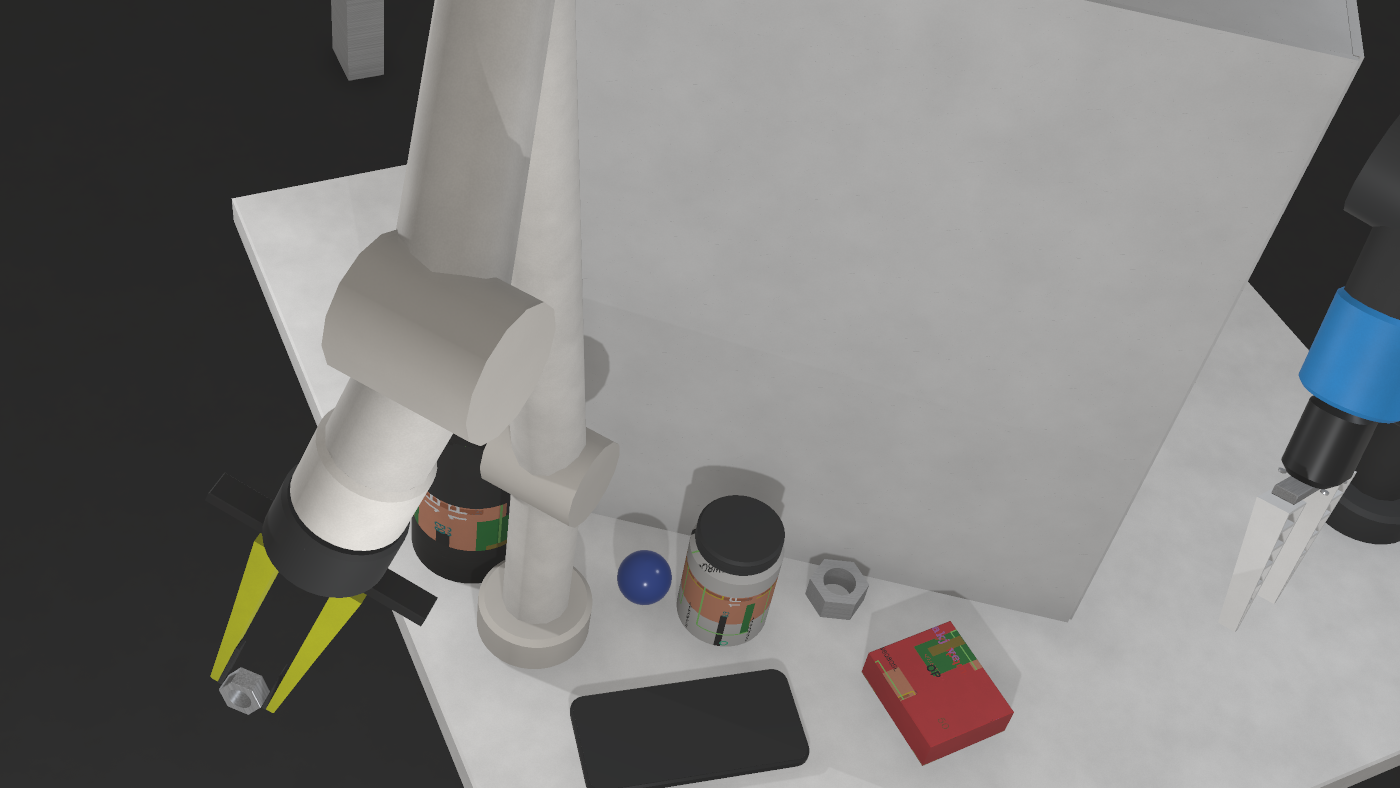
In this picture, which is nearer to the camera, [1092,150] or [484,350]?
[484,350]

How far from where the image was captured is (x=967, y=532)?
1234 mm

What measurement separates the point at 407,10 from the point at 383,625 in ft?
4.055

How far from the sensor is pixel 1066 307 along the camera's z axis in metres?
1.061

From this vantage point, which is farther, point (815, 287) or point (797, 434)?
point (797, 434)

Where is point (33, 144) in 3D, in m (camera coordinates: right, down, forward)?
(-0.994, -0.372, 2.553)

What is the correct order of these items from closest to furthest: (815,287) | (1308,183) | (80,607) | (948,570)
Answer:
(815,287), (948,570), (80,607), (1308,183)

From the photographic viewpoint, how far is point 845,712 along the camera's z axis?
1210mm

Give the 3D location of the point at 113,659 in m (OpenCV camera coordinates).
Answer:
(-0.685, 0.310, 1.999)

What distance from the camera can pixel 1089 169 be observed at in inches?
38.64

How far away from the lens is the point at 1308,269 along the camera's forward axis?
9.028 ft

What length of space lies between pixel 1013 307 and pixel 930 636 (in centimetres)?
28.1

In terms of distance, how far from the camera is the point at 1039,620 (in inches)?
50.64

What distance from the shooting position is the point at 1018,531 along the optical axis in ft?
4.012

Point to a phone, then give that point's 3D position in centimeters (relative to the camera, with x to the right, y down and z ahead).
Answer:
(689, 731), at (-0.7, 23.2, 117.4)

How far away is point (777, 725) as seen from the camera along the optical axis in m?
1.186

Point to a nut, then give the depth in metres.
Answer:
(244,691), 0.820 metres

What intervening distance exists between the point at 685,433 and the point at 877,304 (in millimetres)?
194

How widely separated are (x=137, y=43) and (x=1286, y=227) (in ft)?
6.196
